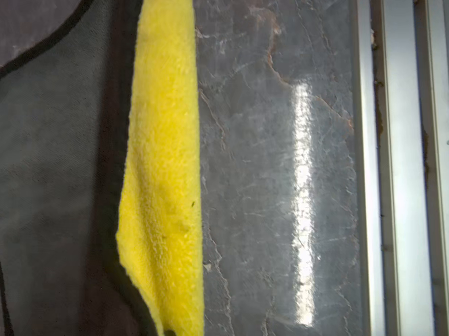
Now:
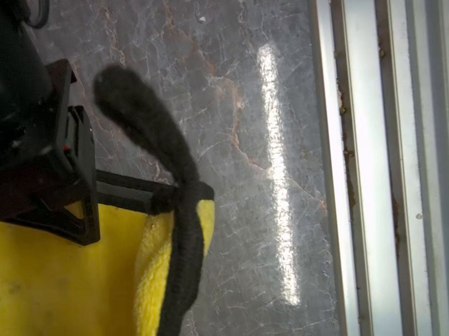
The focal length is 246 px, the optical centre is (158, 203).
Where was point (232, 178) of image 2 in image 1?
[262, 93]
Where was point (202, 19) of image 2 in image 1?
out of view
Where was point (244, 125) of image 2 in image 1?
[279, 48]
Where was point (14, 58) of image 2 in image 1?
moved
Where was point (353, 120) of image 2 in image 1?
[384, 54]
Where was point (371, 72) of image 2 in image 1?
[404, 10]
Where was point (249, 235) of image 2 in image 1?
[274, 146]
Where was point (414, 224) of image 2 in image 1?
[444, 151]
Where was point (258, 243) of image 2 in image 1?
[282, 154]
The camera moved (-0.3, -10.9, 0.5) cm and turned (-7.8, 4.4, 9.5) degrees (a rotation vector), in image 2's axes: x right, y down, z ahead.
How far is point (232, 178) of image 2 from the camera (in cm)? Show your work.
Match in image 1: (262, 93)
Lens distortion: small, but non-square pixels can throw off triangulation
Depth ≈ 19.3 cm
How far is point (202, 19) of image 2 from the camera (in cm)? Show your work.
Match in image 1: out of view, so can't triangulate
Depth ≈ 19.1 cm
